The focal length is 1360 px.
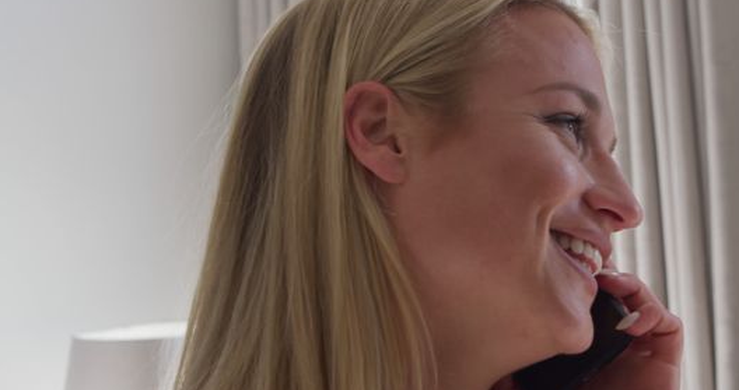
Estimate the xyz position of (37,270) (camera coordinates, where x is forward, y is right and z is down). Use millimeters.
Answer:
(2722, -646, 149)

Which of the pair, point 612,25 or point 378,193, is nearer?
point 378,193

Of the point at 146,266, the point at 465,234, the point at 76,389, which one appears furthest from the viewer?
the point at 146,266

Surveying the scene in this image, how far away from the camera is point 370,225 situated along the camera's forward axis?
1.05 m

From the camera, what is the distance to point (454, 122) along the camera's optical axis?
3.52ft

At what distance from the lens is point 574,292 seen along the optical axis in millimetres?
1071

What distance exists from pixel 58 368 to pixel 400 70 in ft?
6.00

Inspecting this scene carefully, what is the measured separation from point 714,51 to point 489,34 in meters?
1.61

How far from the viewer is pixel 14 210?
106 inches

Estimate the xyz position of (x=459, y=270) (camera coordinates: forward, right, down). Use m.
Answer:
(1.06, 0.07, 0.06)

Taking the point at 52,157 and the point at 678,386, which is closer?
the point at 678,386

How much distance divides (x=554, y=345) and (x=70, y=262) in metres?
1.90

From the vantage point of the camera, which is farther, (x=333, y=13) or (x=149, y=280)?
(x=149, y=280)

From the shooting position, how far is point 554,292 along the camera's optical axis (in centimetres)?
106

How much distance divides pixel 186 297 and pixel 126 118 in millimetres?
417

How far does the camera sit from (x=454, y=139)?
1.07 metres

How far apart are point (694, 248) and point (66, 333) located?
4.12 feet

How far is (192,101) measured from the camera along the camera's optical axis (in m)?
3.19

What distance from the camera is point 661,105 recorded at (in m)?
2.70

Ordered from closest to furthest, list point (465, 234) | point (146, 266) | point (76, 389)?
point (465, 234) < point (76, 389) < point (146, 266)

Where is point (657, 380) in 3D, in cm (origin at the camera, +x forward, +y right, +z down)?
(119, 26, 17)

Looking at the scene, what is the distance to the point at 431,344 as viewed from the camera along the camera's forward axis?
1.07m

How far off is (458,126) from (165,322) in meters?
2.09
